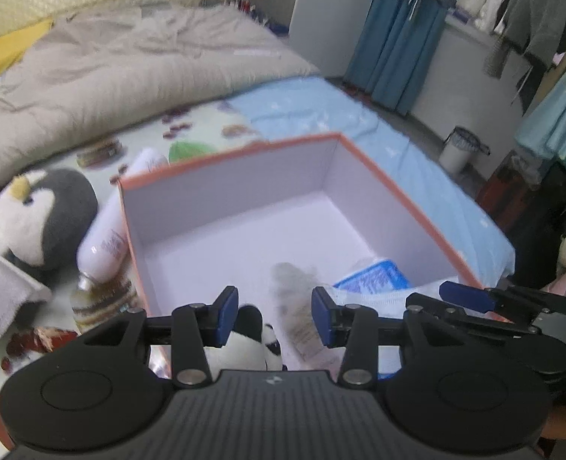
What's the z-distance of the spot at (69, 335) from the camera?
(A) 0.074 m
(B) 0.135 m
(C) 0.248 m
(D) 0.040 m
(C) 0.248 m

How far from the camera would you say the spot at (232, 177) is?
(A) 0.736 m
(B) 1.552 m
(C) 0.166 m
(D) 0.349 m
(D) 0.349 m

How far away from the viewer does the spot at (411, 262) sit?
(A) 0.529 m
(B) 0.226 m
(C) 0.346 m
(C) 0.346 m

